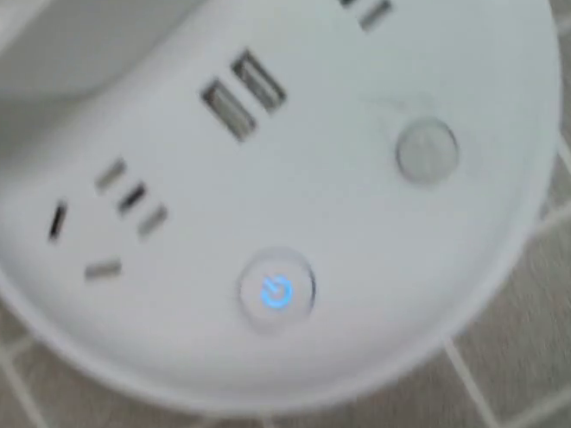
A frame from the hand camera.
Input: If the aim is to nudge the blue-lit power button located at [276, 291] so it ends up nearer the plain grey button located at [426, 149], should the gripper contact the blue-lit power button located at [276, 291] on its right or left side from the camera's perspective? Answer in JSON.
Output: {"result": "left"}
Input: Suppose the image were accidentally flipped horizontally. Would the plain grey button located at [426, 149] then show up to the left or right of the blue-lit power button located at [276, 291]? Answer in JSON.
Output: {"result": "left"}
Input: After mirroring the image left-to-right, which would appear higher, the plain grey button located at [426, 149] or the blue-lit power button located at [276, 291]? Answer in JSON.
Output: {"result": "the plain grey button"}
